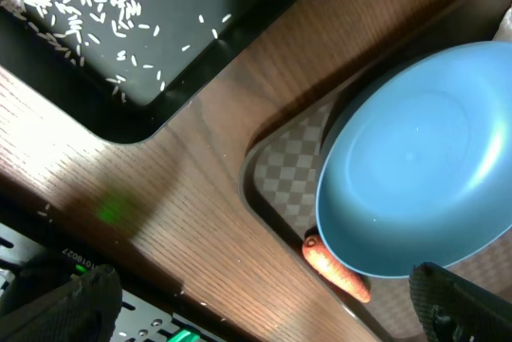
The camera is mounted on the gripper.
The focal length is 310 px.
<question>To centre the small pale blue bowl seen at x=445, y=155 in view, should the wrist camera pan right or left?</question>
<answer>right</answer>
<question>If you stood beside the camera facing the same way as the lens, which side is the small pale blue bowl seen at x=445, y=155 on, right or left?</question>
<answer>right</answer>
